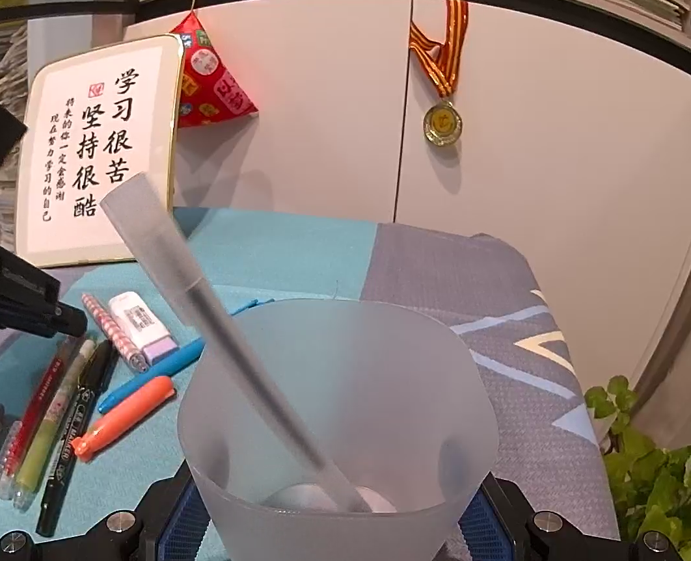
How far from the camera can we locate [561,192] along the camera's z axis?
53.5 centimetres

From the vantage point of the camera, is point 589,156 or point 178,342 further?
point 589,156

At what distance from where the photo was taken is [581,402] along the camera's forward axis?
0.687 feet

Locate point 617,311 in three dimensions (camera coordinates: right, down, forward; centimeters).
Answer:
(47.2, 3.7, 58.0)

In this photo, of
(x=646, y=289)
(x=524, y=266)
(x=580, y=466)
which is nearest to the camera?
(x=580, y=466)

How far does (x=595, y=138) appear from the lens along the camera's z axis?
48.3cm

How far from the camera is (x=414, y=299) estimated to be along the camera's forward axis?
0.30 meters

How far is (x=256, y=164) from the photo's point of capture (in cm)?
63.7

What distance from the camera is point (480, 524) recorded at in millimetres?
78

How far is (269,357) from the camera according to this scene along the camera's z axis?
0.11 metres

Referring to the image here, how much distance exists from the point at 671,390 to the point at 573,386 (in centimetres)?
64.4

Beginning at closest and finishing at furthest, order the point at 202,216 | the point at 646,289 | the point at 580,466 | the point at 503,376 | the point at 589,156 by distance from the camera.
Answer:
the point at 580,466, the point at 503,376, the point at 202,216, the point at 589,156, the point at 646,289

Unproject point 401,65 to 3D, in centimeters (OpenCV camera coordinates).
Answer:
(8.0, -31.2, 51.8)

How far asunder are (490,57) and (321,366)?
0.54m

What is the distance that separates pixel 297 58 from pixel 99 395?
53.9cm

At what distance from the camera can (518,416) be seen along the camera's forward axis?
0.658 feet

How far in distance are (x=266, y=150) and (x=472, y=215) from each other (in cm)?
33.9

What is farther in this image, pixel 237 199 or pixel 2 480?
pixel 237 199

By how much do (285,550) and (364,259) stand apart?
0.31 meters

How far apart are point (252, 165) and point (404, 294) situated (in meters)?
0.43

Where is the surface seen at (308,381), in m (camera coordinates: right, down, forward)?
(-0.012, 0.031, 0.122)

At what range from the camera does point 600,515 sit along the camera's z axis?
0.14 meters

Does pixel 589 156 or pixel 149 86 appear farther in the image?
pixel 589 156
